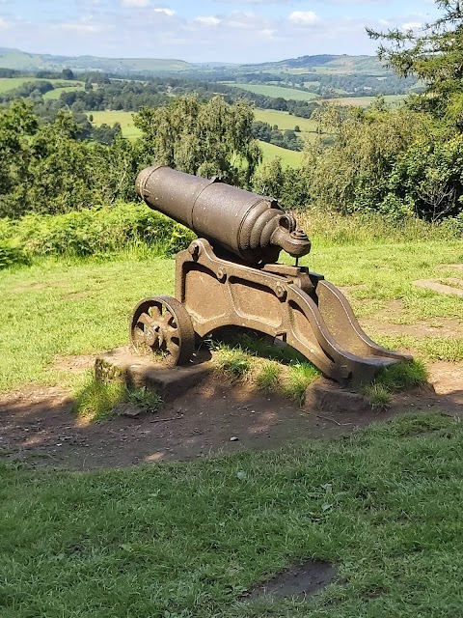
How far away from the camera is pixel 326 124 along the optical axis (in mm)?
27719

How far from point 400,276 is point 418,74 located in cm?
1381

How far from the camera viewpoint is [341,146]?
23.3 m

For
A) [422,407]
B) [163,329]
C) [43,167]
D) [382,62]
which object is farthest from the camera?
[43,167]

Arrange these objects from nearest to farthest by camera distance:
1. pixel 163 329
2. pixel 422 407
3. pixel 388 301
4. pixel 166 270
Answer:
1. pixel 422 407
2. pixel 163 329
3. pixel 388 301
4. pixel 166 270

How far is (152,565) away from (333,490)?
1070 millimetres

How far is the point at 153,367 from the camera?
6199 millimetres

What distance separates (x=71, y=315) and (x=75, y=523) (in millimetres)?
5736

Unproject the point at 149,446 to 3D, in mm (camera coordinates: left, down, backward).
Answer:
(560, 933, -5074)

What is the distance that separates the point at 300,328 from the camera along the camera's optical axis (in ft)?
18.3

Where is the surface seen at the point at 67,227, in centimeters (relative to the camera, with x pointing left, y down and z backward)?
(285, -141, -1297)

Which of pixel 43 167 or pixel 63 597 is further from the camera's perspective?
pixel 43 167

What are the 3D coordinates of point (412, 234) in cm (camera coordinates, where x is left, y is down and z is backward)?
(-328, -135, -1353)

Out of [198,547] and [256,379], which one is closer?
[198,547]

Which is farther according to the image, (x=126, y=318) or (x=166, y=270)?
(x=166, y=270)

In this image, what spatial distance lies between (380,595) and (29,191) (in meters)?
43.0

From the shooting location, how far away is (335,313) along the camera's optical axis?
5812 mm

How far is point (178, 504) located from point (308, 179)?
85.8ft

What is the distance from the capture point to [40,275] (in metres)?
11.7

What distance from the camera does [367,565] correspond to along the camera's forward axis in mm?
2941

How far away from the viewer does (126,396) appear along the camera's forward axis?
19.6 feet

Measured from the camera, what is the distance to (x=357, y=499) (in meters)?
3.57

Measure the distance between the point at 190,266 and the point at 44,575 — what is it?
3.65m
